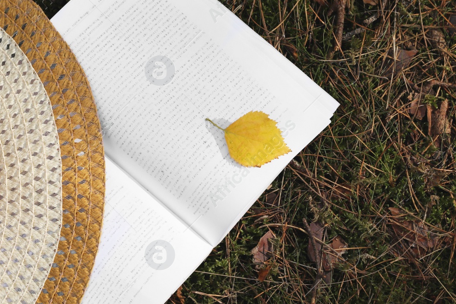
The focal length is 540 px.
The span of the fallen brown leaf at (324, 250) along its longest direction is 5 cm.
The span of the yellow leaf at (254, 139) along its longest direction is 7 cm.
The width of the yellow leaf at (254, 139) is 4 cm.
